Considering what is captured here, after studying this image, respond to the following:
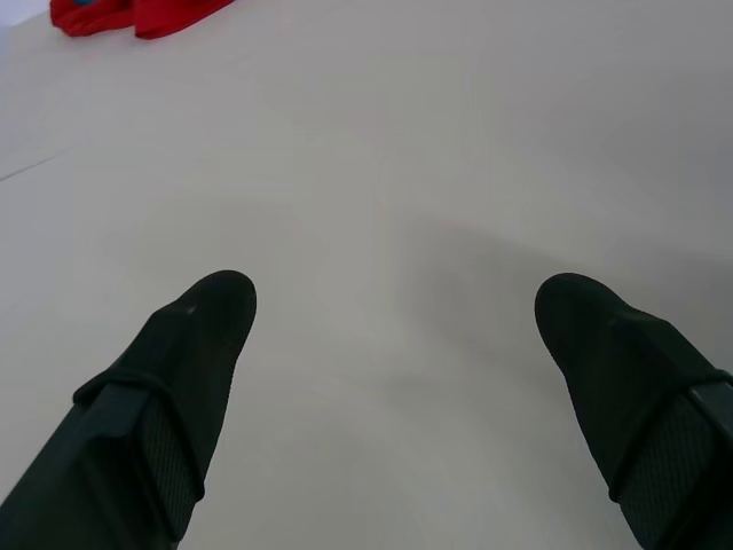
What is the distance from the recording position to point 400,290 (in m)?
0.170

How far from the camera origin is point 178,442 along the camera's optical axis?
0.217 ft

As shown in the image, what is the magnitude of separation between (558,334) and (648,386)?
0.030 m

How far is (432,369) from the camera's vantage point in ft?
0.447

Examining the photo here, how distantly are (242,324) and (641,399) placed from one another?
75 millimetres

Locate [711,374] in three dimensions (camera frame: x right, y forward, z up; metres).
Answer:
(0.048, 0.062, -0.014)

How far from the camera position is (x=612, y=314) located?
7.8 centimetres

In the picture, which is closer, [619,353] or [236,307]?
[619,353]

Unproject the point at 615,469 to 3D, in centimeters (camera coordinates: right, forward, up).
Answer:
(4.1, 7.3, -3.1)

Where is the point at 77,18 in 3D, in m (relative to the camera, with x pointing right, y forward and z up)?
(-0.332, 0.512, 0.296)

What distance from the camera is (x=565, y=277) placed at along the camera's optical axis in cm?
9.9

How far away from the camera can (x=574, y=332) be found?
90 mm

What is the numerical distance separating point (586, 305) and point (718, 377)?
2.7 cm

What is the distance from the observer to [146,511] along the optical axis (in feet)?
0.201

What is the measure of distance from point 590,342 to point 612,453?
0.019 meters

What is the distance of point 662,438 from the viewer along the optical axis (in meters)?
0.064

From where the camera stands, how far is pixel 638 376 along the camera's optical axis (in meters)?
0.068

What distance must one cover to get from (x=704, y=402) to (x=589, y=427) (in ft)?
0.084
